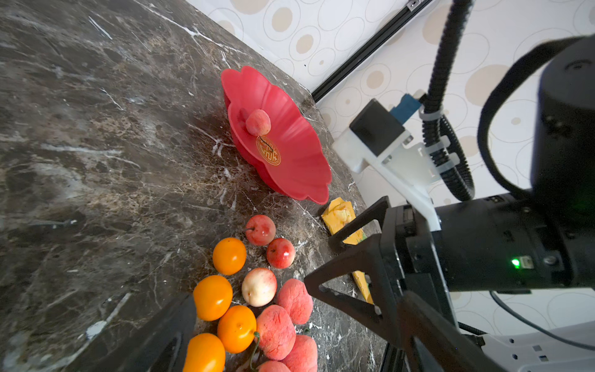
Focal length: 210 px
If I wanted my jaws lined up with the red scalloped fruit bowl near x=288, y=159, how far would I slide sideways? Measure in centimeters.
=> 1.3 centimeters to the left.
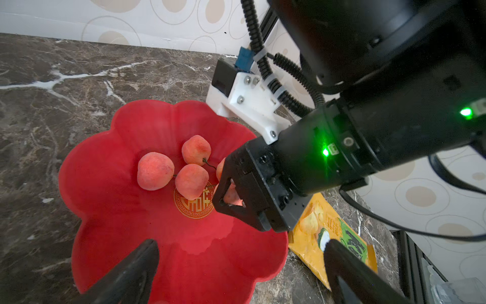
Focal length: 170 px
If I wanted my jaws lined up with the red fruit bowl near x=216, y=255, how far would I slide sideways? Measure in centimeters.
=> 2.9 centimeters to the left.
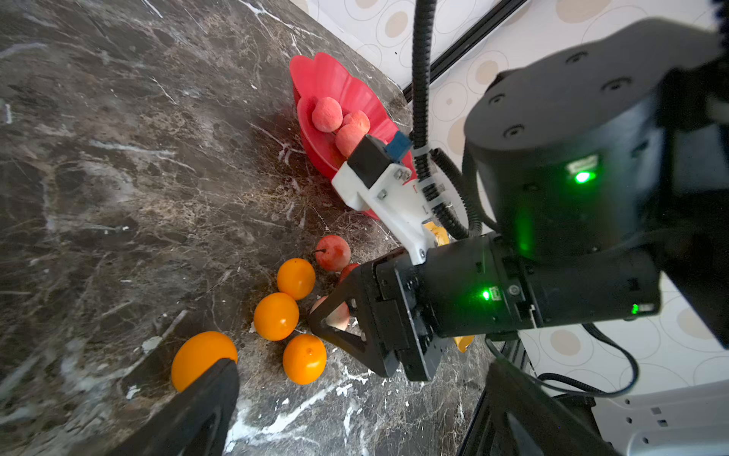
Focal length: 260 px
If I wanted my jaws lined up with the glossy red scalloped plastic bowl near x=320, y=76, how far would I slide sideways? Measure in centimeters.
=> 5.6 centimeters to the left.
